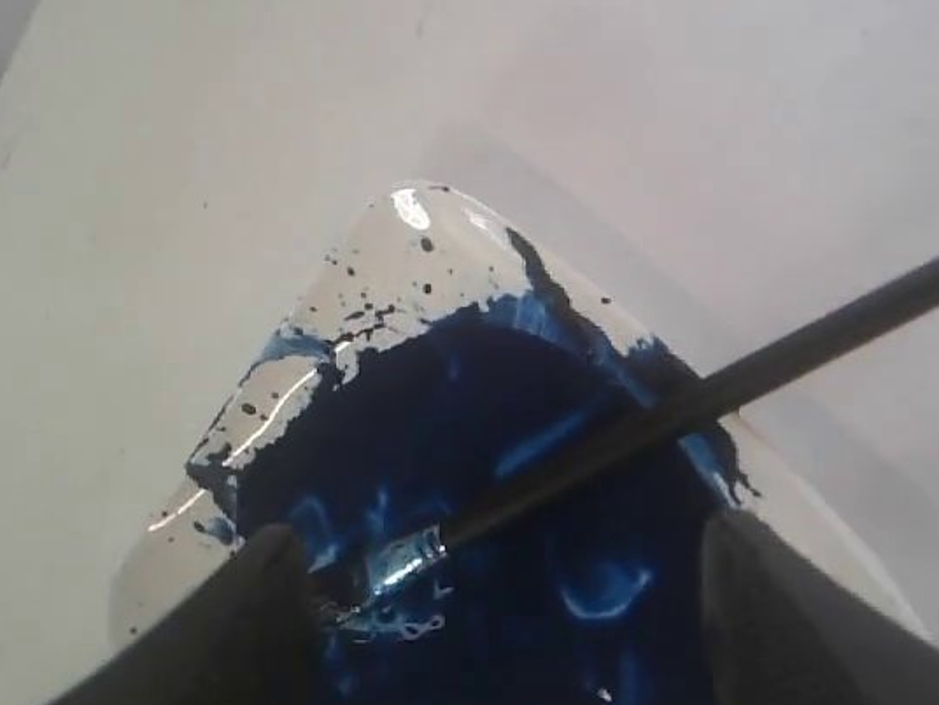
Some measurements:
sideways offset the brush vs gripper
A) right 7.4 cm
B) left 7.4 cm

A

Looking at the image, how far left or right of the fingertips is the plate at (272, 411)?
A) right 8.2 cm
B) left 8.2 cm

B

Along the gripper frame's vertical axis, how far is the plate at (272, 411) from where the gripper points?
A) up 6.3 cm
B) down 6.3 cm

B

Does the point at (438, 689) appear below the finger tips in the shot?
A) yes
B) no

A

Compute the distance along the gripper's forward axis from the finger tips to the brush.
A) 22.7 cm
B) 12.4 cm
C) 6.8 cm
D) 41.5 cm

B

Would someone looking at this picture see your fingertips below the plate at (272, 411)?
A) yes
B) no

A

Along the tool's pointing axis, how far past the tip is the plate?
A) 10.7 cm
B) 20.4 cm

B

